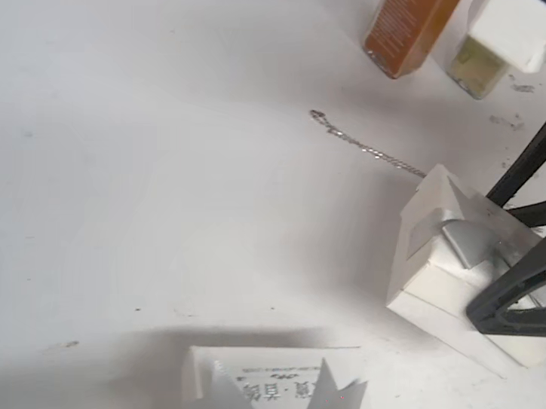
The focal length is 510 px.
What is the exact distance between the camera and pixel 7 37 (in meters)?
0.318

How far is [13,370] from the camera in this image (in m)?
0.212

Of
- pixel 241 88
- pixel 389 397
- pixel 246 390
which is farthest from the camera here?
pixel 241 88

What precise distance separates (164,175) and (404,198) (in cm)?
15.4

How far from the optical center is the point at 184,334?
9.42 inches

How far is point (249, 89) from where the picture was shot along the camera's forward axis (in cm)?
35.4

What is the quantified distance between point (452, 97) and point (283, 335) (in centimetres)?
27.3

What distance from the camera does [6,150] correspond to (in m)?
0.274

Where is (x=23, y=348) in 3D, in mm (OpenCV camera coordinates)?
(-99, 56, 218)

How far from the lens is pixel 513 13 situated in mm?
166

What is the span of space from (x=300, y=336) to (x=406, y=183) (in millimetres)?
144

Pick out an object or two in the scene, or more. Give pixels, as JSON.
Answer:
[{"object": "necklace", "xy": [363, 147]}]

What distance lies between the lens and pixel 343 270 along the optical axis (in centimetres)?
28.7

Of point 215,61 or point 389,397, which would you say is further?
point 215,61

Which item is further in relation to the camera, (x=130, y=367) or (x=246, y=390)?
(x=130, y=367)

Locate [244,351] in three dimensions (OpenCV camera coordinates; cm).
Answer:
(-1.1, 5.6, 20.2)

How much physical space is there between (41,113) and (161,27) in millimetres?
107

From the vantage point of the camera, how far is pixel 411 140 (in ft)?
1.235
